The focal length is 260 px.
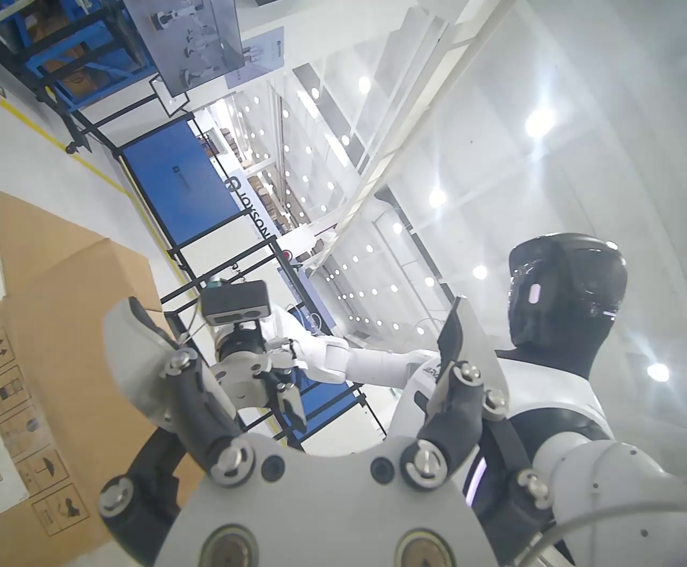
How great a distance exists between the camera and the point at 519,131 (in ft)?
12.531

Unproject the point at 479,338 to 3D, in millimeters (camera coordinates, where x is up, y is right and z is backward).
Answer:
(-19, 57, -96)

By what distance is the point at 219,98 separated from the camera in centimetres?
313.4

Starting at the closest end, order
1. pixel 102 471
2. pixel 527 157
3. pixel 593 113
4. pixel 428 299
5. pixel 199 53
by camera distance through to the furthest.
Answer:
pixel 102 471
pixel 199 53
pixel 593 113
pixel 527 157
pixel 428 299

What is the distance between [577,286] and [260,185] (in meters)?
6.934

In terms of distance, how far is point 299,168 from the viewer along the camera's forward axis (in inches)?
264.71

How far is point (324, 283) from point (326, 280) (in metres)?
0.104

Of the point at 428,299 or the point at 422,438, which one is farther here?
the point at 428,299

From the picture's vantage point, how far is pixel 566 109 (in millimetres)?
3203

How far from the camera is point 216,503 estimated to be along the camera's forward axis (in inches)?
2.04

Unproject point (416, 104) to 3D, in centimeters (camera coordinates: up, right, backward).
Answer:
(327.4, 157.6, -443.6)

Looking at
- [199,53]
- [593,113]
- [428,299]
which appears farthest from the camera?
[428,299]

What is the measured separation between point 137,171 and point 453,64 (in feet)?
16.498

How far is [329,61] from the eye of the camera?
4.586 m

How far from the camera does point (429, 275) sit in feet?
19.915

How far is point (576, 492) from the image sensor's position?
227 millimetres

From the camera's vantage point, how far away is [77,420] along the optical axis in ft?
0.743

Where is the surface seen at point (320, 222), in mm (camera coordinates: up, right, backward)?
(1767, -209, -6878)

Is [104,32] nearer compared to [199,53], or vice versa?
[104,32]

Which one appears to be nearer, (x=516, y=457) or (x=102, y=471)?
(x=516, y=457)

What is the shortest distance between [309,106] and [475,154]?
3.483 m

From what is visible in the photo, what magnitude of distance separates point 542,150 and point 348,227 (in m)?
4.560

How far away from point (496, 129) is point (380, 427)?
4.912 metres
